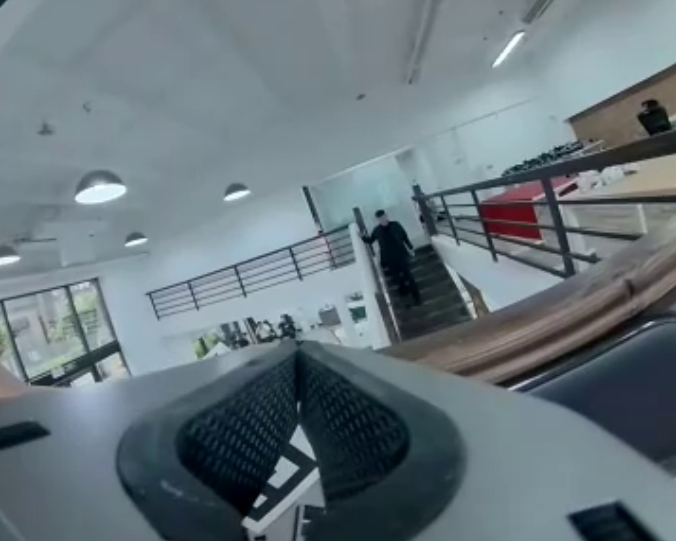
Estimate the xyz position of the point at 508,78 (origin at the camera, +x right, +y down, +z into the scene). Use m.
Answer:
(3.619, -3.650, 4.607)

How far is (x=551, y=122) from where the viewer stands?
471.3cm

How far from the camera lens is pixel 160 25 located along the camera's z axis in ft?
5.710

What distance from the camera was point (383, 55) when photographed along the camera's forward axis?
3.643 metres

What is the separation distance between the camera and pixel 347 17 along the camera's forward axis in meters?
2.573

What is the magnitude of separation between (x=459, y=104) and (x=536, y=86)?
1801mm

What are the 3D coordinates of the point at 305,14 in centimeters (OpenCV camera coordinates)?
(-28.0, -277.0, 232.2)

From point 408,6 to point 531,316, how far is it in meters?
4.110

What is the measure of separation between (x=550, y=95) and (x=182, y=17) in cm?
663.7

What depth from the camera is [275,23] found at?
7.657 feet

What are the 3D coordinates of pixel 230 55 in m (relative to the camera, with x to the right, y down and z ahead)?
(-1.234, -2.480, 2.574)

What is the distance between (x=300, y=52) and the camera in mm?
2973

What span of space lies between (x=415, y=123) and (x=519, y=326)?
580.9cm

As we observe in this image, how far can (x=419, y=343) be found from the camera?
296 millimetres

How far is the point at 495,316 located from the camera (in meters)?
0.284

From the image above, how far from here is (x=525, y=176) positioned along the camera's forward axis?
1730 millimetres

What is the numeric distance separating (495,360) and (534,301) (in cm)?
7.8
